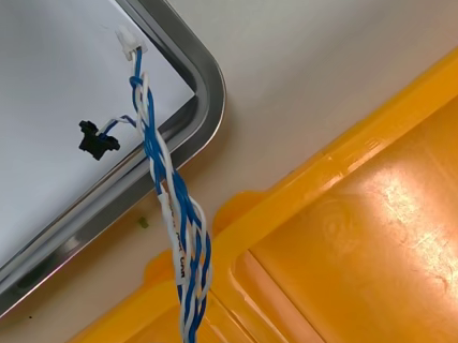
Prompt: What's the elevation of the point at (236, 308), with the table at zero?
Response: 6.7 cm

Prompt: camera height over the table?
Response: 27.9 cm

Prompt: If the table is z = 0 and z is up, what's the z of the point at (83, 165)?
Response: 0.0 cm

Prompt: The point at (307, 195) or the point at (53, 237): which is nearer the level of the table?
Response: The point at (53, 237)

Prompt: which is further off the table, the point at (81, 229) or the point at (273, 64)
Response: The point at (81, 229)

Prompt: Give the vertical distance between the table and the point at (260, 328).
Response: 6.6 cm

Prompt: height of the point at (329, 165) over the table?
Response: 6.7 cm

